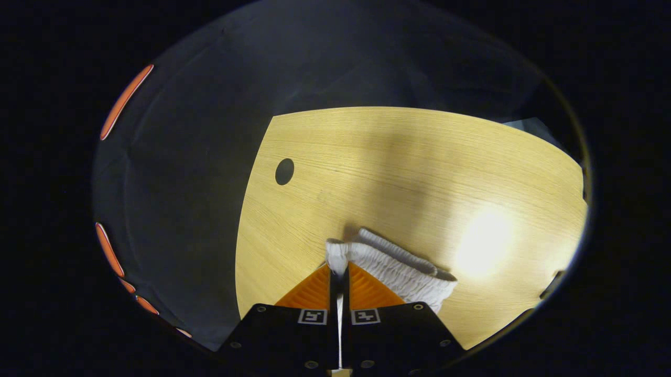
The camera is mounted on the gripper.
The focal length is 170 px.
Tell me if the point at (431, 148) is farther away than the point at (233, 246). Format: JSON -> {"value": false}
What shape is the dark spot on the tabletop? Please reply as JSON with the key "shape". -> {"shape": "oval"}
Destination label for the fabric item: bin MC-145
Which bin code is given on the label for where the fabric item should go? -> MC-145
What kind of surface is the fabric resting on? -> It is resting on a light wood-grain tabletop.
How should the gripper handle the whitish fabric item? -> Pinch a fold and lift gently
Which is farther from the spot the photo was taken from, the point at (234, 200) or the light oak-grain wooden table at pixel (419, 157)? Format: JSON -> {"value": "point at (234, 200)"}
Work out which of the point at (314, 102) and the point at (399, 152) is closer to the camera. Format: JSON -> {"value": "point at (399, 152)"}
